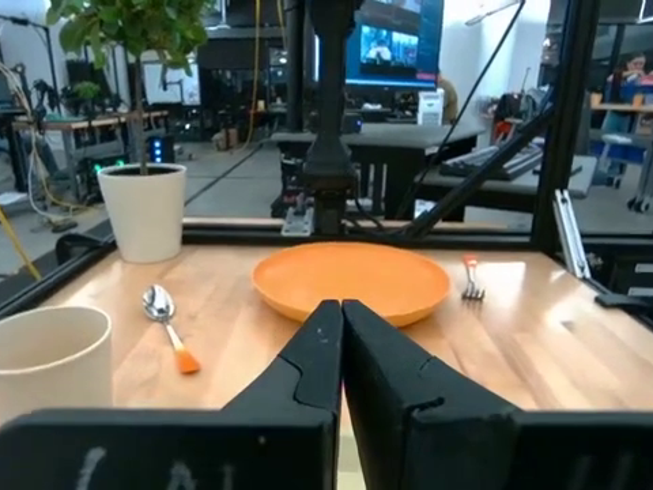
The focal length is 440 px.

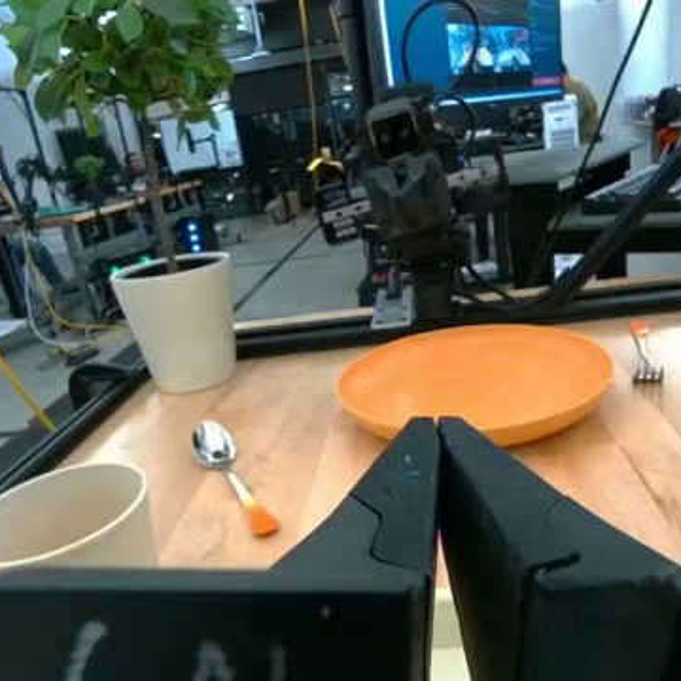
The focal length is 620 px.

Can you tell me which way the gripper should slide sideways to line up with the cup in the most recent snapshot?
Left
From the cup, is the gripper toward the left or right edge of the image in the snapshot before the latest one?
Right
